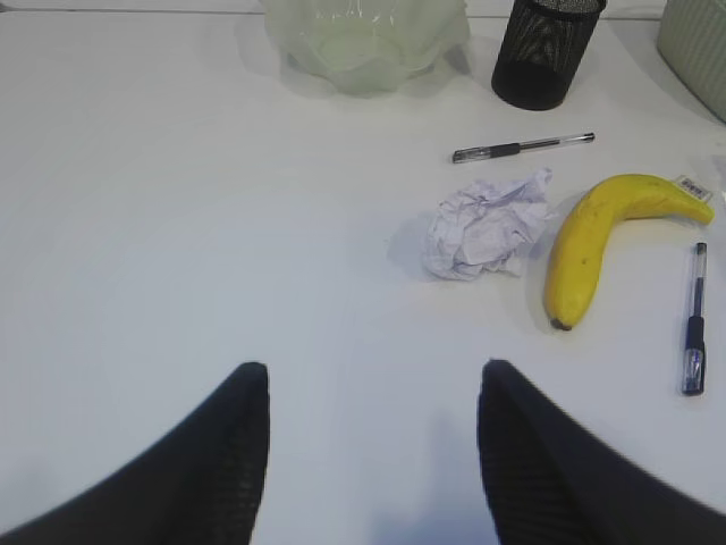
distance from fingertips to the banana = 40.6 centimeters
the pen at (694, 362) L/R of the fingertips = right
the pen at (694, 362) forward separation from the fingertips along the approach axis = 24.2 centimeters
